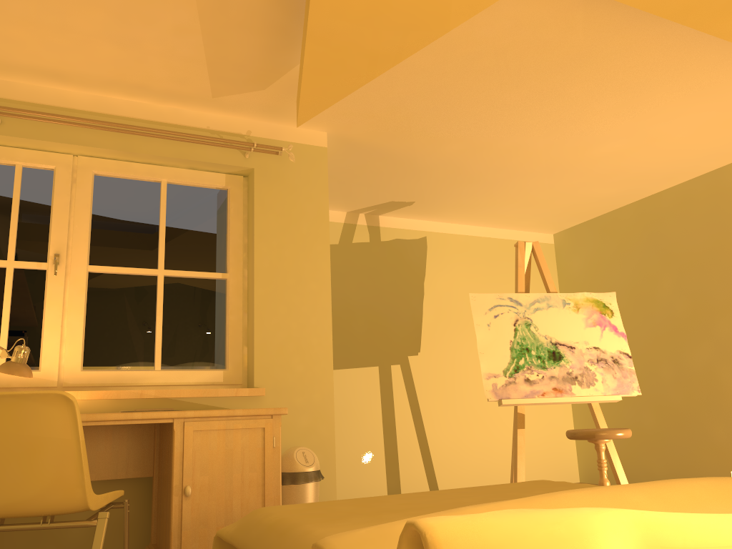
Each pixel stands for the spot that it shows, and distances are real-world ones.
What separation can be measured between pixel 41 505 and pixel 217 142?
2.22 meters

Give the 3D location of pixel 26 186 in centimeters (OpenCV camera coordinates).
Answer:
(-176, -46, 329)

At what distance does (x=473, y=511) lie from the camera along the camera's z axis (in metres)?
1.22

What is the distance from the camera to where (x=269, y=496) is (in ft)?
8.65

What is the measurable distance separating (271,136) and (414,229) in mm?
2245

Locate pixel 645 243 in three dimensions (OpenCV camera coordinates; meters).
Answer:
(2.37, -0.26, 5.37)

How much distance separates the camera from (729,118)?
396 centimetres

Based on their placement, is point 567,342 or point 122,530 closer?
point 122,530

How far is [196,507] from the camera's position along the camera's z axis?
252cm

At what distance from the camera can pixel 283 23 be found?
284 centimetres

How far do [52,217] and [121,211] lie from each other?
341 mm

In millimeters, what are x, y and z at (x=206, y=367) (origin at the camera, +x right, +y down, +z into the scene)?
(-875, 507, 3473)

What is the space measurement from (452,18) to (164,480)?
7.54 feet

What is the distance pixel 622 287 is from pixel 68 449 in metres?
4.81

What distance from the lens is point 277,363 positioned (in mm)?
3485

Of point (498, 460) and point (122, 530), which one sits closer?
point (122, 530)

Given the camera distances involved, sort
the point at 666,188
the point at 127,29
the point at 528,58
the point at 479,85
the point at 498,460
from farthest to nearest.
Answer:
the point at 498,460 → the point at 666,188 → the point at 479,85 → the point at 528,58 → the point at 127,29

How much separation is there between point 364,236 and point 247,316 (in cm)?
207

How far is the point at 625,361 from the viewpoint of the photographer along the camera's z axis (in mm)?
4153

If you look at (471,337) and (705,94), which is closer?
(705,94)

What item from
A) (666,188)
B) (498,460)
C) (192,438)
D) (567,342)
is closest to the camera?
(192,438)

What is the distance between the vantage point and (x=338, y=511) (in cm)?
167

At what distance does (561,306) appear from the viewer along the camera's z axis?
4262mm
